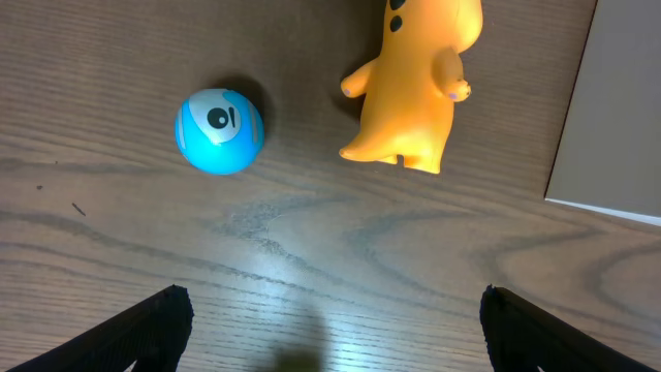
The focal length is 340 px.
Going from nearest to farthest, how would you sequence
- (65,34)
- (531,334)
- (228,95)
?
(531,334) < (228,95) < (65,34)

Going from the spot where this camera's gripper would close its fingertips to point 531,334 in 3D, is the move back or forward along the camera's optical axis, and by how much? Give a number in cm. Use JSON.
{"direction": "back", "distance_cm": 2.6}

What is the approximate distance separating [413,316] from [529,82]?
218mm

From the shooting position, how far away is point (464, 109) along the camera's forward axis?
0.274 metres

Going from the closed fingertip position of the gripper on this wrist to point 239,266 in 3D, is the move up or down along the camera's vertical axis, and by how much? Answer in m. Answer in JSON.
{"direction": "down", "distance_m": 0.031}

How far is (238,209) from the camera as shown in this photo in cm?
27.0

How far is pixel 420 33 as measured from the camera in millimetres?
209

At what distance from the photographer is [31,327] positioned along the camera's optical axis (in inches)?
10.56

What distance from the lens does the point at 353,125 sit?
0.885 ft

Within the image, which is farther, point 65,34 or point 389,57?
point 65,34

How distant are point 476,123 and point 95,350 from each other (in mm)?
280

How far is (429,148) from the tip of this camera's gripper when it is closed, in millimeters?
149

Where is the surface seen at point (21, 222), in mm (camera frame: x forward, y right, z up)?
(261, -246, -29)

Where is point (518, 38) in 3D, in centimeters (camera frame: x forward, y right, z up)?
(27.1, 15.1, 12.1)

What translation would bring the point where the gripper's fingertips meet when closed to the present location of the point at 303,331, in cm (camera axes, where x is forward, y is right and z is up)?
(18.6, -2.4, -8.8)

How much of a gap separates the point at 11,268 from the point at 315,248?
0.791ft

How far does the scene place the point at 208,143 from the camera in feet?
0.684

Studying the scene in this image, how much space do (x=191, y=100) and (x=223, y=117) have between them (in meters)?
0.024

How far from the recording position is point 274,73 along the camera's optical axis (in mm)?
263

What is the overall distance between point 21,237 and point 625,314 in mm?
513

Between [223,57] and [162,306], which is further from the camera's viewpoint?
[223,57]

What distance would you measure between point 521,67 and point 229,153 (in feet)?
0.789

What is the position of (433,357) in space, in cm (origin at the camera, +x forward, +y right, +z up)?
(28.9, 8.7, -14.8)

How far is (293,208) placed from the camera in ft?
0.894

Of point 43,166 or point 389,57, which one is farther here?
point 43,166

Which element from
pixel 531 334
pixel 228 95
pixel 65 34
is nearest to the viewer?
pixel 531 334

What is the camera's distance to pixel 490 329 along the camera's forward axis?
0.089 metres
